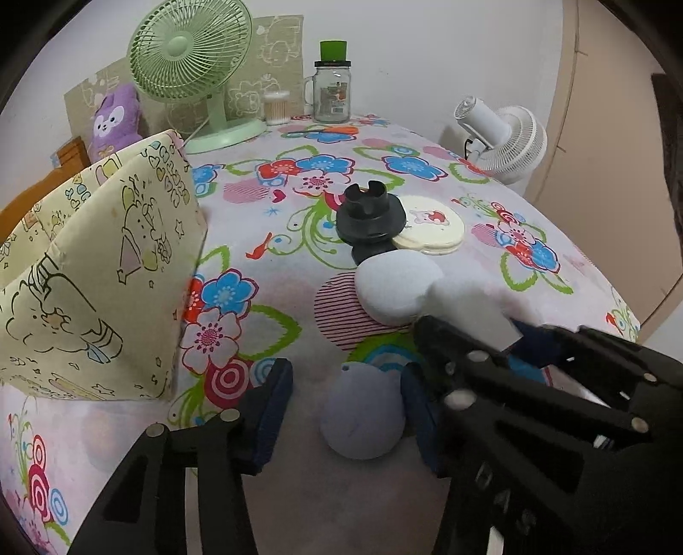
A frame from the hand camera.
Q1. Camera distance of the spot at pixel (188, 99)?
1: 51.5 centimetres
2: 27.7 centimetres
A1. 2

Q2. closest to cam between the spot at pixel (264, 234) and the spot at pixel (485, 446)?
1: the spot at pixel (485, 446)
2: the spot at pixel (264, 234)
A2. 1

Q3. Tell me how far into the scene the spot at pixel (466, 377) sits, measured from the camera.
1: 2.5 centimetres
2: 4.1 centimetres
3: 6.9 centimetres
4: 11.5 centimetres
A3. 3

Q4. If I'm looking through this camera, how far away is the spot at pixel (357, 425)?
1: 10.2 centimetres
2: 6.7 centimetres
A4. 1

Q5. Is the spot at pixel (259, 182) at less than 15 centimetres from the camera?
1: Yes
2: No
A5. 2

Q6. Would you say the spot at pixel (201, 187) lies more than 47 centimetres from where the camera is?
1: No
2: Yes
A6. 1

